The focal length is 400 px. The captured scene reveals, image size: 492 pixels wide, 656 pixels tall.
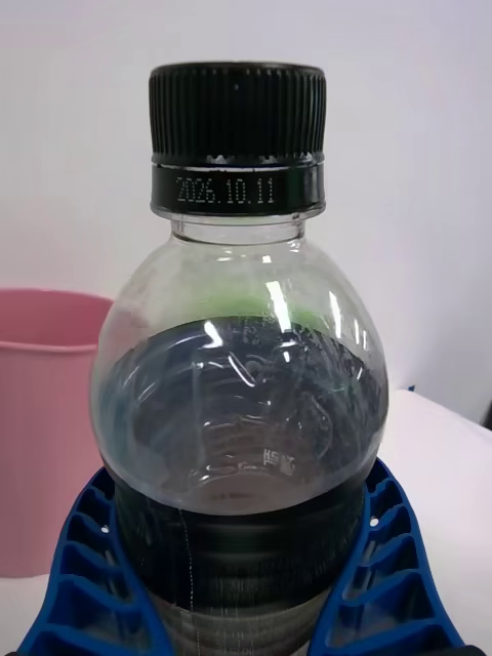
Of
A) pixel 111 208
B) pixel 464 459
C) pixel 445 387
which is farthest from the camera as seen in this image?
pixel 445 387

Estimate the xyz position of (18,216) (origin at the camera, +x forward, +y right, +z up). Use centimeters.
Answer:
(38.0, -21.5, 10.8)

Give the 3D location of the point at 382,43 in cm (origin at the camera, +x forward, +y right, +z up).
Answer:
(53.3, 18.5, 38.3)

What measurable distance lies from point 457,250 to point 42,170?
80.0cm

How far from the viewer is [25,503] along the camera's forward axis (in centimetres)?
33.4

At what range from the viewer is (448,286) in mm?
890

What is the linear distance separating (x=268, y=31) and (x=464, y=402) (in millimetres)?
1173

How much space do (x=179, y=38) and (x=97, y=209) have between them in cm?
18.9

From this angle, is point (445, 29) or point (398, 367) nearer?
point (445, 29)

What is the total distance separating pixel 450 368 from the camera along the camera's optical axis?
1080 millimetres

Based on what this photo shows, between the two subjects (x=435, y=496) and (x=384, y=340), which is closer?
(x=435, y=496)

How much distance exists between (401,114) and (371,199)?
5.03 inches

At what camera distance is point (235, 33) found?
42.5cm

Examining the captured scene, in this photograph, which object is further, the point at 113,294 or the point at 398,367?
the point at 398,367

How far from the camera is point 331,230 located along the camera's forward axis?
2.034 feet

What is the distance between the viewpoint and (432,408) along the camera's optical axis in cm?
91.1

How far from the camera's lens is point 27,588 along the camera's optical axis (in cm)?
35.0

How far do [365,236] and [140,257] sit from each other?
0.39m

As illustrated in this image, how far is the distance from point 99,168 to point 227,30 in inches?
7.85

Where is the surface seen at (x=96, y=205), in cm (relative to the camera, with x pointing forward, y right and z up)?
(41.6, -15.3, 12.9)

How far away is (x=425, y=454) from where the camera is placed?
2.321 feet

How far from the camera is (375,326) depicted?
0.79 meters

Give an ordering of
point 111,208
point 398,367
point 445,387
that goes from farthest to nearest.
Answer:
point 445,387, point 398,367, point 111,208
